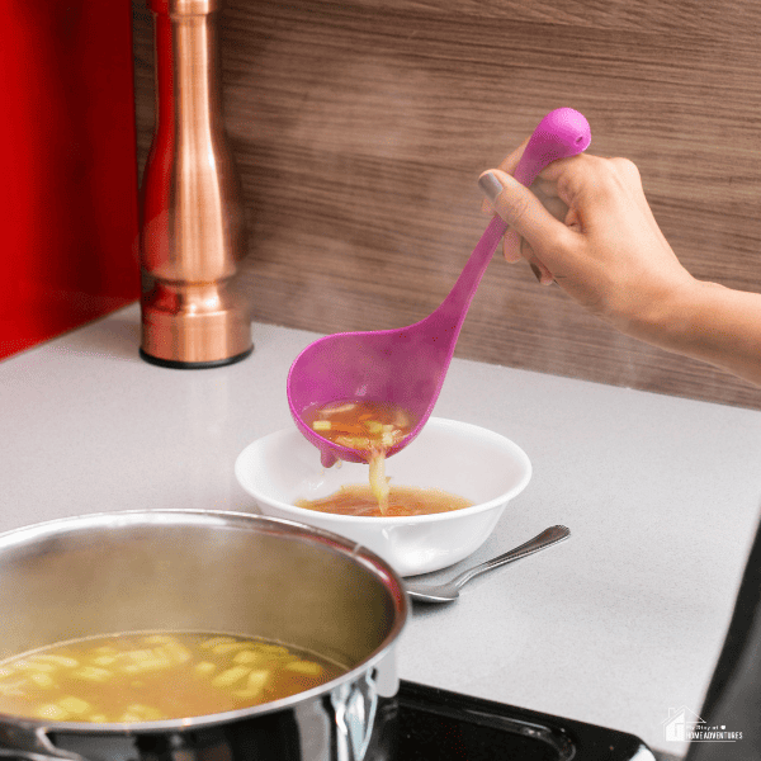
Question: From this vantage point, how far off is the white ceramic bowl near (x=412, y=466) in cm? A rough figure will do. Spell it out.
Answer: eighty-eight centimetres

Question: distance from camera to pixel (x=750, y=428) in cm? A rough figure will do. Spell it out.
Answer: one hundred centimetres

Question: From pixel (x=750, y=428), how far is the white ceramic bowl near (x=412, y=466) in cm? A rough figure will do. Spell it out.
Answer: twenty-five centimetres

